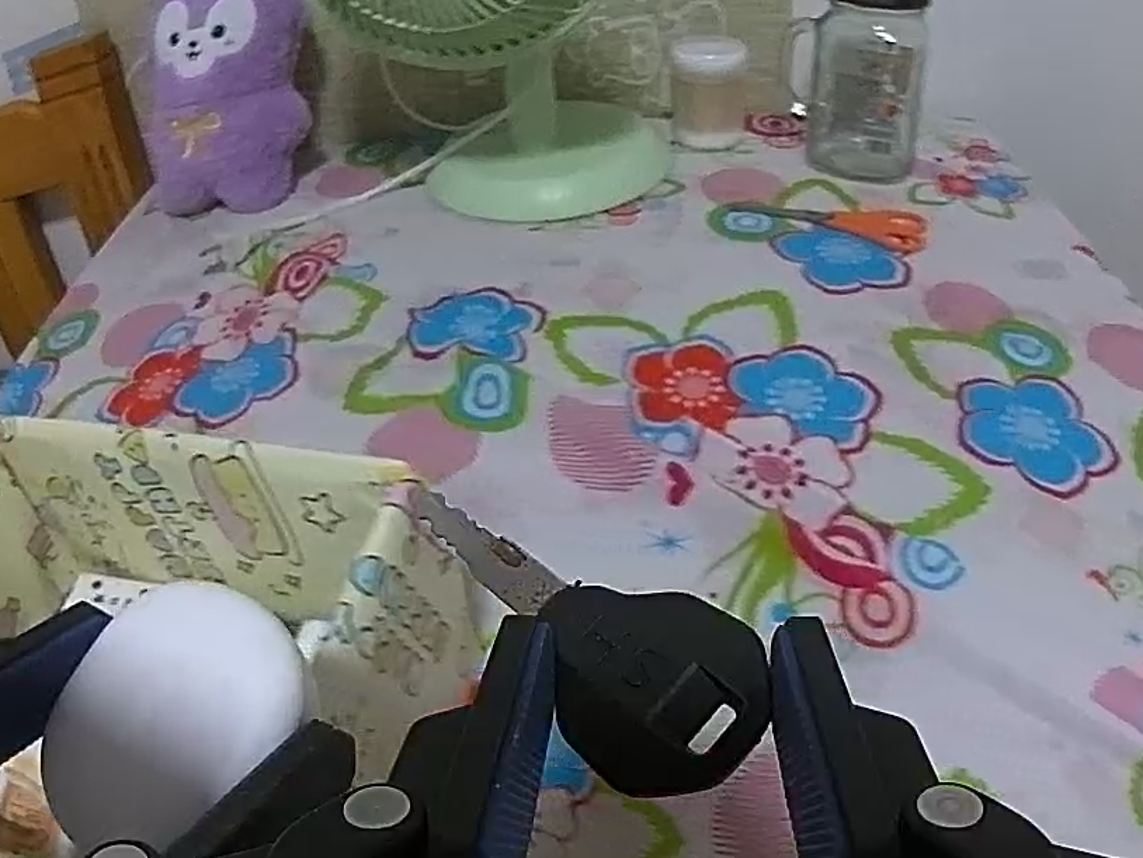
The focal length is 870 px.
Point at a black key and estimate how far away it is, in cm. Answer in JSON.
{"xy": [655, 694], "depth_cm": 11.6}
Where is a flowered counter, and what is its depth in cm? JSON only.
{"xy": [949, 476], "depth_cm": 36.1}
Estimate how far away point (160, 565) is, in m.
0.275
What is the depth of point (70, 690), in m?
0.120
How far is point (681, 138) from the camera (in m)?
0.626
